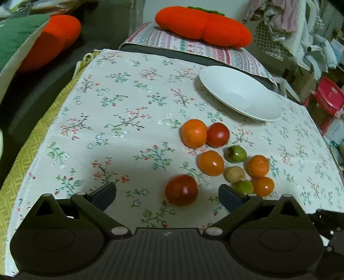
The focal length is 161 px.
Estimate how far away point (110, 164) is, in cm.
20.2
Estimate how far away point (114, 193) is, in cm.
13.3
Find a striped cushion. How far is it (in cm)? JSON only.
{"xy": [193, 46], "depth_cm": 42.8}
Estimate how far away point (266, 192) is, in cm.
19.8
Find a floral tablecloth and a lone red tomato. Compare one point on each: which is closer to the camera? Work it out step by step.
Floral tablecloth: pixel (129, 112), depth ≈ 26.9 cm
Lone red tomato: pixel (181, 190), depth ≈ 17.1 cm
Compare the depths: 17.1 < 26.9
Closer to the camera: lone red tomato
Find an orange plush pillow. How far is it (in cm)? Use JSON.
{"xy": [203, 27], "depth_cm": 37.9}
